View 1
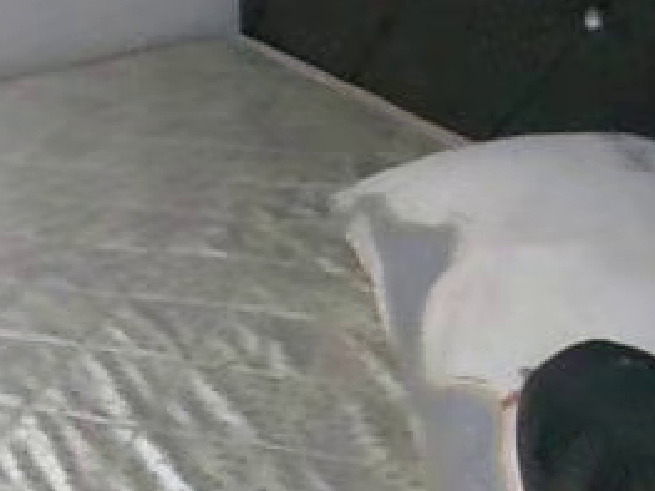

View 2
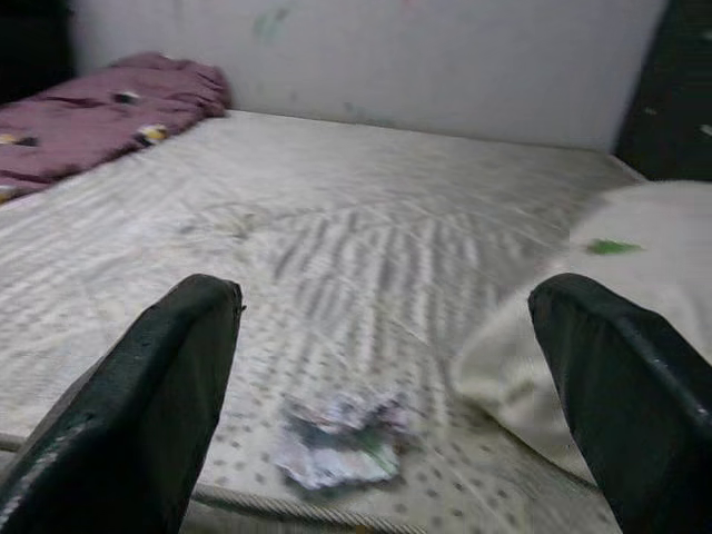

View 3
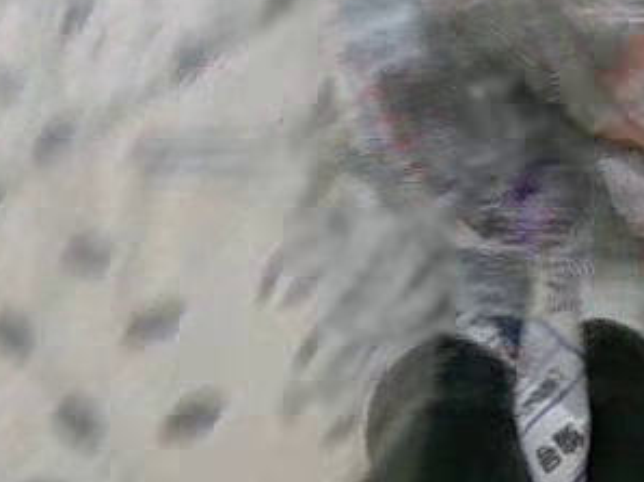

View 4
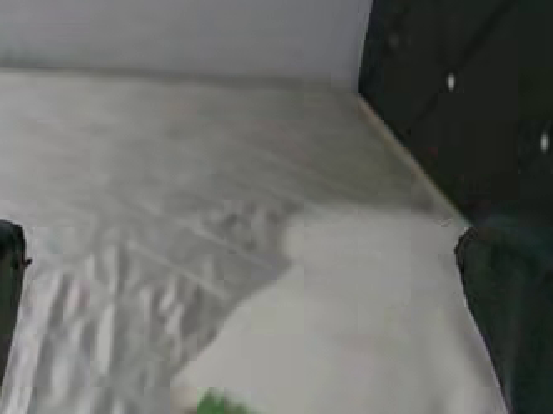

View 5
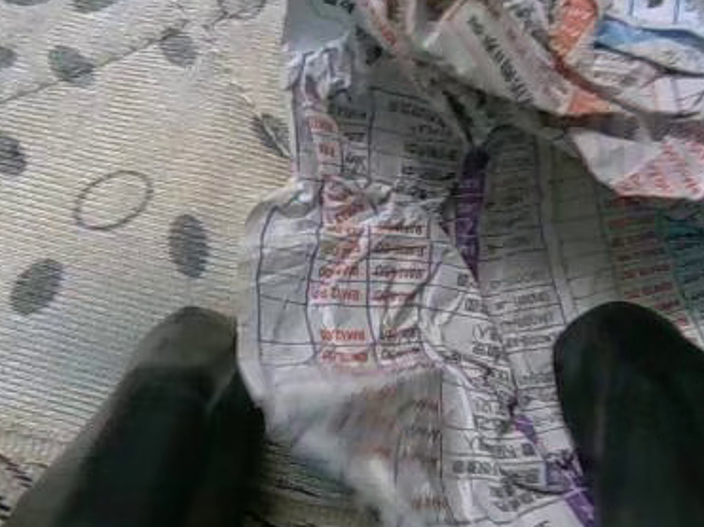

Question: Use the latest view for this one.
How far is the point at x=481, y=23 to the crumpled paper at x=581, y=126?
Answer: My estimate is 1.8 cm.

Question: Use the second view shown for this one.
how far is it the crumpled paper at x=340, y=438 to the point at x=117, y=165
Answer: roughly 81.7 cm

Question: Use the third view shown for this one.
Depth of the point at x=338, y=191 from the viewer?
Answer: It's about 12.8 cm away.

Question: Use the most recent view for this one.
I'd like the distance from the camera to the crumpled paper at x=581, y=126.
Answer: The camera is 9.6 cm from the crumpled paper at x=581, y=126.

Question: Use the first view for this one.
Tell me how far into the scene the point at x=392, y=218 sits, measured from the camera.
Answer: 84.0 cm or so.

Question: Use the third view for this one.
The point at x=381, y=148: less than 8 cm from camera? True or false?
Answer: false

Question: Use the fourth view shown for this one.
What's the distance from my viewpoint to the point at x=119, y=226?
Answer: Its depth is about 88.5 cm.

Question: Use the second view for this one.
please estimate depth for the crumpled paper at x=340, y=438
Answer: It's 37.6 cm away.

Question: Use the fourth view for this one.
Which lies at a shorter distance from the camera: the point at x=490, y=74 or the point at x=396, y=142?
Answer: The point at x=490, y=74.

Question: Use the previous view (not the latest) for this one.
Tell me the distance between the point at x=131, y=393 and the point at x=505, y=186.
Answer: Just about 55.9 cm.

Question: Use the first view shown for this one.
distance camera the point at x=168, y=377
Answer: Roughly 79.8 cm.

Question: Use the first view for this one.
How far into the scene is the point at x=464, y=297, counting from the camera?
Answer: It's about 68.1 cm away.

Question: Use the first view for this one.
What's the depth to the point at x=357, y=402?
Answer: 78.4 cm.

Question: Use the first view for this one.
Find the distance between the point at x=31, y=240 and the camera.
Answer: The depth is 99.0 cm.

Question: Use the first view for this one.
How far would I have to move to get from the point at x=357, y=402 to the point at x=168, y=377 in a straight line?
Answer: roughly 15.0 cm

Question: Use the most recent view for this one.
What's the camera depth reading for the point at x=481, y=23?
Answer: 9.0 cm from the camera.

